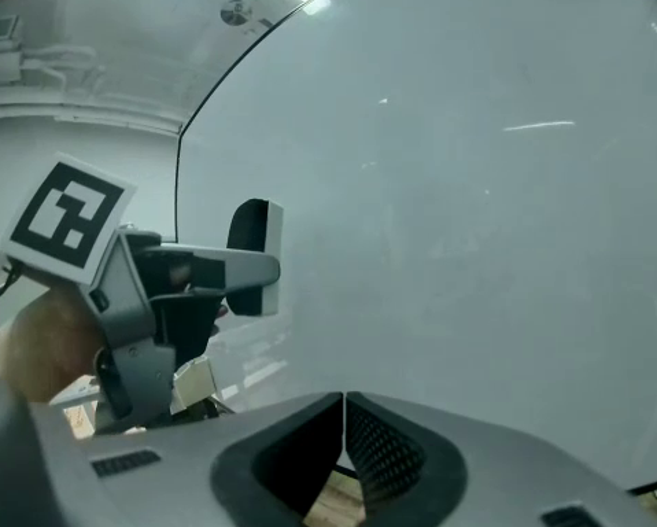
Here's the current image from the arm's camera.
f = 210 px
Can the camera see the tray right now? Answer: no
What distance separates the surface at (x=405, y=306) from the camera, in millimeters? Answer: 188 millimeters
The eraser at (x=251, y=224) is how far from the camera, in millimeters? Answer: 191 millimeters
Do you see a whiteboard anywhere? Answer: yes
